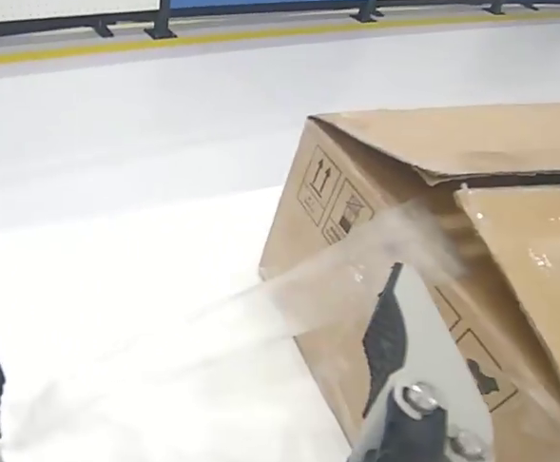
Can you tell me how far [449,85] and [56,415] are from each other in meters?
2.691

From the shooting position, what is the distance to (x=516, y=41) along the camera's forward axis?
3.468 meters

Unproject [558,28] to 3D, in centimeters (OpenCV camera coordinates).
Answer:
(214.1, -158.1, 403.1)

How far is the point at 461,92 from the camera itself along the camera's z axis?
8.444 ft

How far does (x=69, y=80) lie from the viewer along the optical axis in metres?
1.829

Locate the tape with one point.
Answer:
(268, 303)

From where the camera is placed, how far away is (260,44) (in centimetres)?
253.1

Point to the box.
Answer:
(543, 272)

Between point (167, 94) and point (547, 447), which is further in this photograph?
point (167, 94)

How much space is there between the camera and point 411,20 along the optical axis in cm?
335.4

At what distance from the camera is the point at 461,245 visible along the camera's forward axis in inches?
10.20

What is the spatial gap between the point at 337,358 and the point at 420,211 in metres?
0.125

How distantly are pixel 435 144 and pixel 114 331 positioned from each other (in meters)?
0.260

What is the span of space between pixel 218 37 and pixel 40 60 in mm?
989

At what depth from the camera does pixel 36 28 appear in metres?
1.954

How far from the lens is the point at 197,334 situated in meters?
0.369

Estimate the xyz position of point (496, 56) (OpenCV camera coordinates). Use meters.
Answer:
(1.296, -1.063, 3.126)

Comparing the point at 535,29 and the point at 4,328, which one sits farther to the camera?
the point at 535,29
